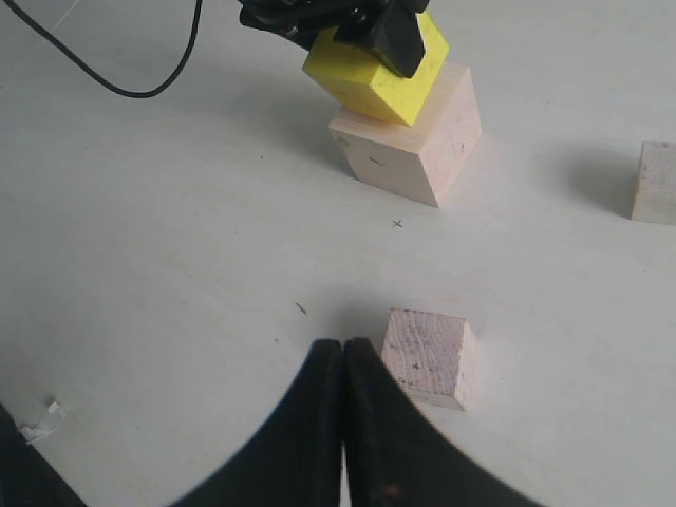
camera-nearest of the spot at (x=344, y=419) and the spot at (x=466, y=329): the spot at (x=344, y=419)
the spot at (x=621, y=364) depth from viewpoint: 33.0 cm
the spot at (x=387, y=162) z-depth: 40.0 cm
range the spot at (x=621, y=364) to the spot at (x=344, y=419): 29.3 cm
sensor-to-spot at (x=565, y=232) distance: 38.1 cm
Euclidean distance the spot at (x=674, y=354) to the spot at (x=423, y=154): 20.0 cm
